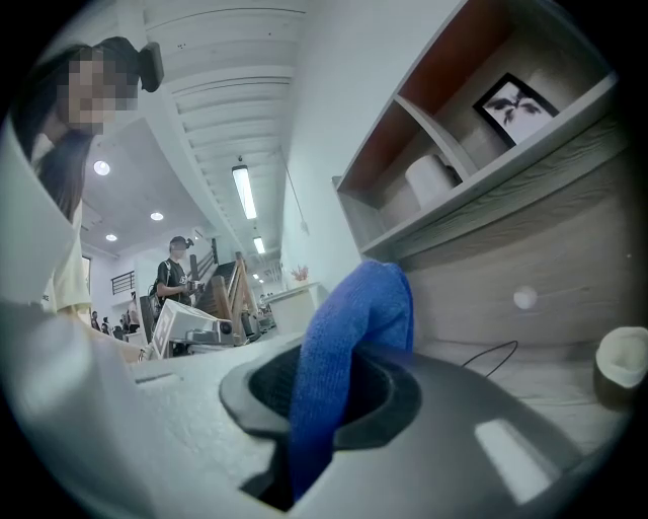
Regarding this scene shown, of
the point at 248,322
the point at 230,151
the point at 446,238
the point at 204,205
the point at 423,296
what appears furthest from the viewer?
the point at 248,322

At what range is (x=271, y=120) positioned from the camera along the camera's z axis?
53.83 inches

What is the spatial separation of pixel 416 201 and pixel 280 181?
7.417 feet

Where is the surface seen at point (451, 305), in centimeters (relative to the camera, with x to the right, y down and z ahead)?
(33.0, 12.4, 32.8)

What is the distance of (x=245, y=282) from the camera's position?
141.23 inches

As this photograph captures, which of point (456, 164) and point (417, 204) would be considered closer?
point (456, 164)

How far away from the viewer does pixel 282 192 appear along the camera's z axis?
2192mm

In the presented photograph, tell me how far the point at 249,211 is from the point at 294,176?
1301 mm

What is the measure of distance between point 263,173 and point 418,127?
2438 millimetres

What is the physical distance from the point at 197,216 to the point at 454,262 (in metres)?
4.12

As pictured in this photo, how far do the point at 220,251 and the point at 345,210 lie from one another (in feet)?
16.54

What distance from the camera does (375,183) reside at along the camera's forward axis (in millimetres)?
477

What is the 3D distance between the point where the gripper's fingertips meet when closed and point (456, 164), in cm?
27.0

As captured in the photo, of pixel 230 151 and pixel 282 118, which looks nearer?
pixel 282 118

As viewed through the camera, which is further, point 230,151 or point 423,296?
point 230,151

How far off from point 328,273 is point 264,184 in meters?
2.06

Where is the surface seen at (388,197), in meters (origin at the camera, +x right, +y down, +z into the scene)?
(0.198, -0.195, 0.446)

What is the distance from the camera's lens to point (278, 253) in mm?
4063

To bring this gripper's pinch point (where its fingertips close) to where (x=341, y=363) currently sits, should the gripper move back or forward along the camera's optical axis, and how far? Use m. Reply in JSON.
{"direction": "back", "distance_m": 0.034}

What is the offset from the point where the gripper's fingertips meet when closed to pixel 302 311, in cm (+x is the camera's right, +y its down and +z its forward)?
(-16.4, 33.1, 95.6)

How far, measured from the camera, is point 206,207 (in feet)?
6.65

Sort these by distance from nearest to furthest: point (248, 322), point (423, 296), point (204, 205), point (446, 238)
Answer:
point (446, 238), point (423, 296), point (204, 205), point (248, 322)

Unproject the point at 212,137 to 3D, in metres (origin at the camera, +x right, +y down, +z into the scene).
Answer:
(-1.320, -1.406, 1.245)

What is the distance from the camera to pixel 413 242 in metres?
0.39

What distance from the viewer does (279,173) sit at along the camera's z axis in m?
2.08

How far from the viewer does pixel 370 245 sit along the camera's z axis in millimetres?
390

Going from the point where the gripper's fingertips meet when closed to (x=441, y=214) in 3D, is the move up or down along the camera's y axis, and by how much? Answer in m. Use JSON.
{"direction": "up", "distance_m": 0.144}
